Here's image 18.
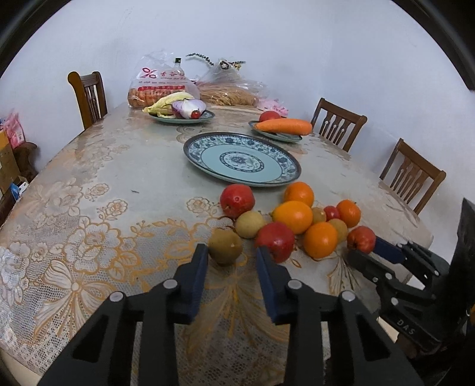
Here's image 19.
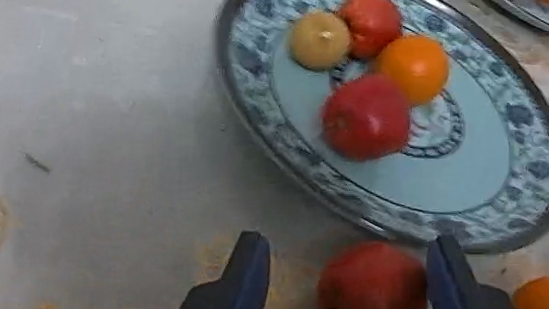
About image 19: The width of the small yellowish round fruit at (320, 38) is 2.7 centimetres.
